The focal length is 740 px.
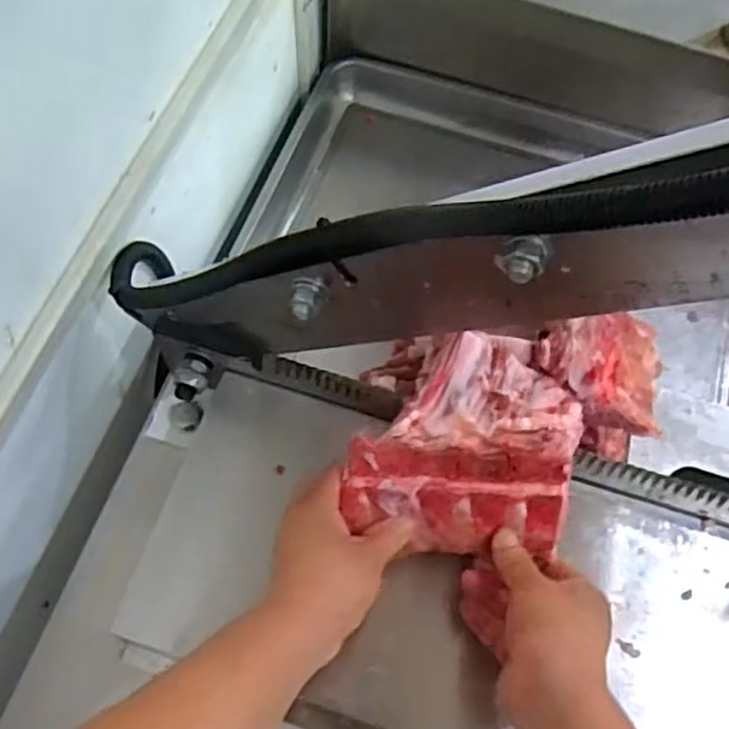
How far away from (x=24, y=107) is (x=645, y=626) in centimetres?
53.7

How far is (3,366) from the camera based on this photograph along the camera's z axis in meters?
0.511

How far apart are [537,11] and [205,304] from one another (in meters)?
0.607

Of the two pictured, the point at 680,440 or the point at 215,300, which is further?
the point at 680,440

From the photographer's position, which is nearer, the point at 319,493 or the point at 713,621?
the point at 319,493

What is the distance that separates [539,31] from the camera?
90.3 centimetres

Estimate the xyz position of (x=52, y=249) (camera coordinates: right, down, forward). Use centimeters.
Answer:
(-21.7, -8.0, 51.7)

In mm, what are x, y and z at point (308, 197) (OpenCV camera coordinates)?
(-68, -203, 907)

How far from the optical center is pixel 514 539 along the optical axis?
1.567 feet

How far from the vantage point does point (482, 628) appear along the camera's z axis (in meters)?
0.469

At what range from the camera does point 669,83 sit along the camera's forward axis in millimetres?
857

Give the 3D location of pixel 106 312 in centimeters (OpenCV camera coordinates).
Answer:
(-22.0, -4.5, 63.5)

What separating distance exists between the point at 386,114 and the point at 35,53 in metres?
0.606

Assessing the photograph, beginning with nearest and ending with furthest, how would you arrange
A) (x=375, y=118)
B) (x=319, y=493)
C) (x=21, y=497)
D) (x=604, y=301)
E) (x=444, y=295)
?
(x=604, y=301), (x=444, y=295), (x=319, y=493), (x=21, y=497), (x=375, y=118)

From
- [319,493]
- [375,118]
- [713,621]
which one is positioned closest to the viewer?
[319,493]

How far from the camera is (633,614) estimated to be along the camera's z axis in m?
0.535

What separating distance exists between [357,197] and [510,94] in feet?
0.783

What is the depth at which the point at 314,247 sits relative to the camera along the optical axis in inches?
16.46

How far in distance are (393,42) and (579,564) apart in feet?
2.330

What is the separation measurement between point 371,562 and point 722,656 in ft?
0.869

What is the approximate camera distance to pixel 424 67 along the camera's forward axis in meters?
0.966

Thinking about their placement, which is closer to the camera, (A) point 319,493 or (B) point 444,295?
(B) point 444,295

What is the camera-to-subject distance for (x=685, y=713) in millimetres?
508
